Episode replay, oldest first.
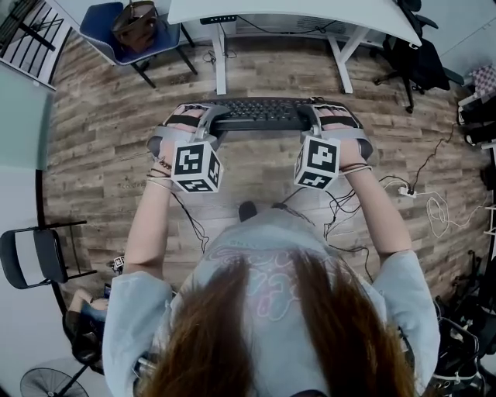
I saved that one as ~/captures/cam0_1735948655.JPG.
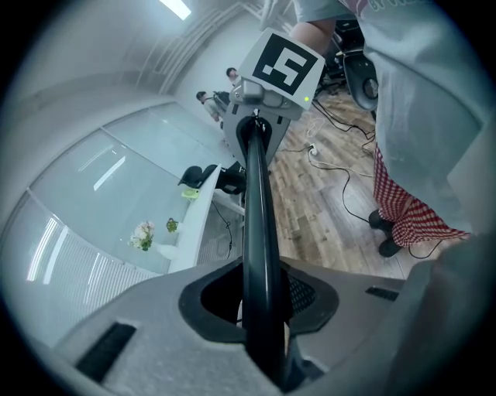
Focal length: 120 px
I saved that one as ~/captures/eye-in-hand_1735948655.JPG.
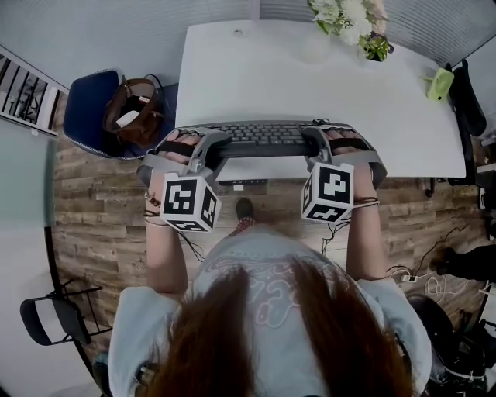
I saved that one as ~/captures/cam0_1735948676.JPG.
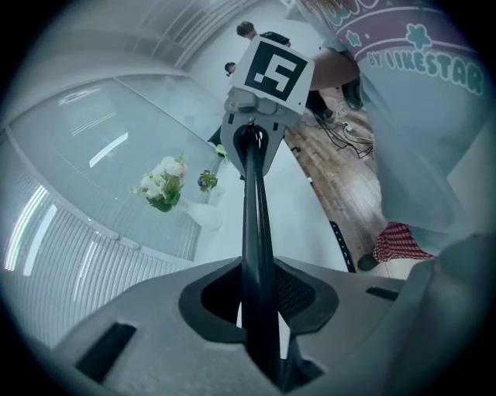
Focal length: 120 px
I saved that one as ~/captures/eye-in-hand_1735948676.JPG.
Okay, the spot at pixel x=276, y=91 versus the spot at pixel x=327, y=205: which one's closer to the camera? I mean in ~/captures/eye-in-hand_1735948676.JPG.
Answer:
spot at pixel x=276, y=91
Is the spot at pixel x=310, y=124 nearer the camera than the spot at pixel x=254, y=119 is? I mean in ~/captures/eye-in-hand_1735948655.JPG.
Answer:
No.
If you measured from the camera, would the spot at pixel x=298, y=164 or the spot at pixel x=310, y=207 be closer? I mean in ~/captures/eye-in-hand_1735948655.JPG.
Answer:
spot at pixel x=310, y=207
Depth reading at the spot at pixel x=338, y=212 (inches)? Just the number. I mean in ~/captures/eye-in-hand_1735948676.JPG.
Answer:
35.2
